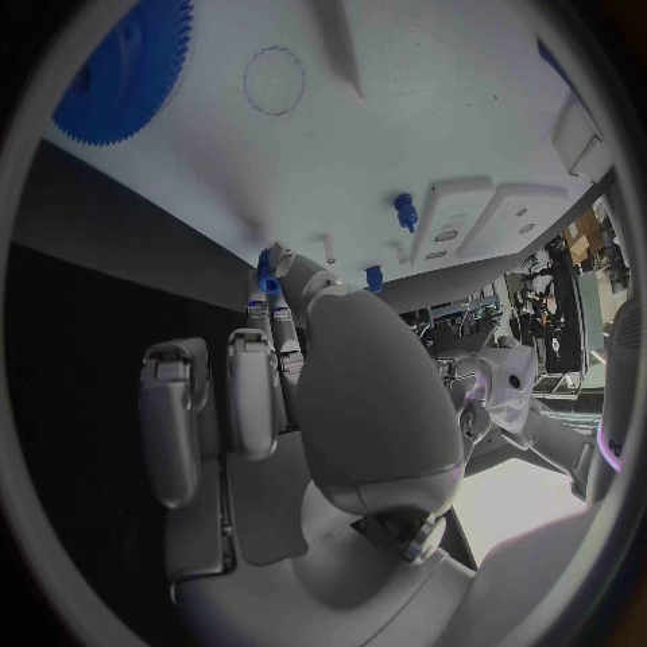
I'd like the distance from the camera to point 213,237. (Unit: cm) about 10.9 centimeters
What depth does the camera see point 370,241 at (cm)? about 15.1 centimeters
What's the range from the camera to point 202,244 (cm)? about 12.1 centimeters
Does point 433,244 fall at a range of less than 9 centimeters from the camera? no
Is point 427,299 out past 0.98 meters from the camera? no
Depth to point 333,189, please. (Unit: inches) about 3.7 inches
